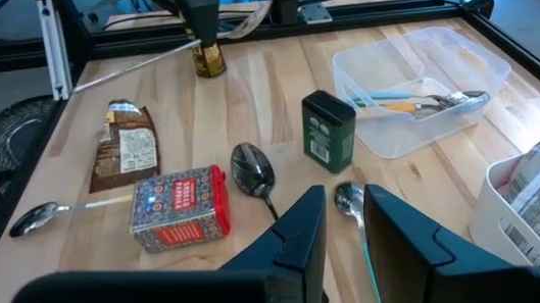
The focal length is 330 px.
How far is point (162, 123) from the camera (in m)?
0.458
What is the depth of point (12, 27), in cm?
253.3
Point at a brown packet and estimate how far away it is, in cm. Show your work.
Pixel: (128, 159)
Edges: (98, 146), (157, 146)
Size in pixels = 157 - 98 = 59 px
True size ~ 6.8 cm
Distance = focal length * true size / size in pixels = 330 * 6.8 / 59 = 38.0 cm
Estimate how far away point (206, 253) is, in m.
0.322
